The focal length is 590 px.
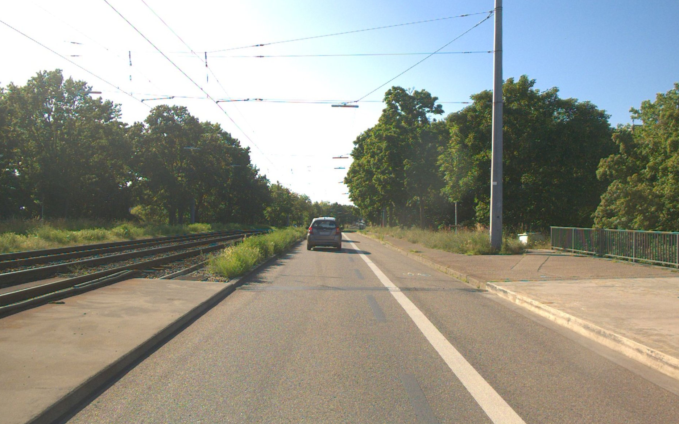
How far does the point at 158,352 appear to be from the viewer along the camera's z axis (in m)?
6.45

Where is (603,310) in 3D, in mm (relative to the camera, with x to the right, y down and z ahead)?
(4059, 1451, 8980)

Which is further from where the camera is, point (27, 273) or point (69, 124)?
point (69, 124)

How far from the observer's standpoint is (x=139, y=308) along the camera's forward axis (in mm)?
8495

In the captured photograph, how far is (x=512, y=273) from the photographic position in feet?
50.1

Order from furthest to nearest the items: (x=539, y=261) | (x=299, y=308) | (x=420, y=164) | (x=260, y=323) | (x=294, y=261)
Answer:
(x=420, y=164) → (x=294, y=261) → (x=539, y=261) → (x=299, y=308) → (x=260, y=323)

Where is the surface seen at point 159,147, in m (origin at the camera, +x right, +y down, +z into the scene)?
(-20.06, -6.89, 65.31)

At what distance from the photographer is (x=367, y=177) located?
5344 centimetres

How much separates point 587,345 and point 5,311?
7365mm

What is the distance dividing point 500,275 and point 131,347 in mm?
10574

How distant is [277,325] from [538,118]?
32.3 metres

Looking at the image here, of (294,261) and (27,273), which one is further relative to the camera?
(294,261)

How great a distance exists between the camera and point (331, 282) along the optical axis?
13.8 metres

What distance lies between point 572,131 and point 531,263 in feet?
64.5

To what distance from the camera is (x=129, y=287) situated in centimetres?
1065

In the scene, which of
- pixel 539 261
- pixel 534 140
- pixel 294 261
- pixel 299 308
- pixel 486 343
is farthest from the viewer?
pixel 534 140

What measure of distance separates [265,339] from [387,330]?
1.78 metres

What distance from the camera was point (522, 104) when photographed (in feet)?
122

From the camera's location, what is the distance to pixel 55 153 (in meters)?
52.7

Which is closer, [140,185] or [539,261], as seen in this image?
[539,261]

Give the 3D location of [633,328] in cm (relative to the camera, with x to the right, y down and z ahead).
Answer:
(377, 143, 748)

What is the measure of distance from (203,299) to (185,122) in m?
60.7

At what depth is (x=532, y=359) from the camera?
6.48 metres
